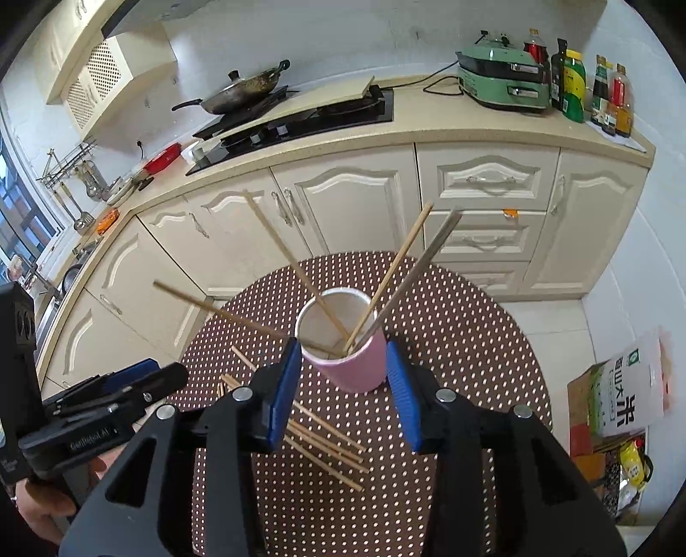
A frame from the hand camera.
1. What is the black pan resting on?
The black pan is on the stove.
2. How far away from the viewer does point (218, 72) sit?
85.5cm
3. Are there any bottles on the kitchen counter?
Yes, there are several bottles on the counter.
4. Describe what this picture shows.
A gripper with blue-tipped jaws is held over a round table with a dotted brown cover, where some sticks stand in a pink cup and others lie loose, in a kitchen with cream cabinets and a long counter.
